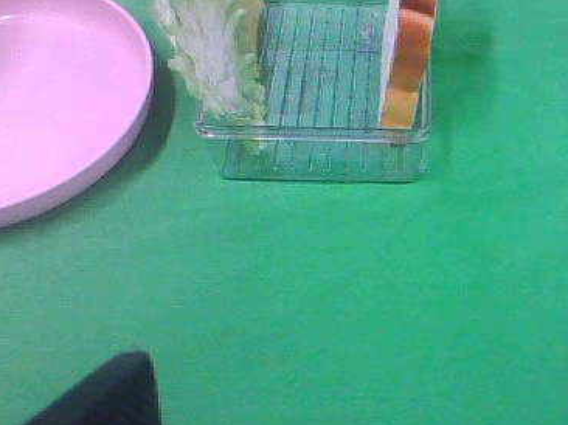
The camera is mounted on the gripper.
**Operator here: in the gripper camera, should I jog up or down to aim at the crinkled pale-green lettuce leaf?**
up

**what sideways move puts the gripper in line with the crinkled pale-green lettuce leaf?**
left 10.0 cm

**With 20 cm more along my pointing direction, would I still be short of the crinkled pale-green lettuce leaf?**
yes

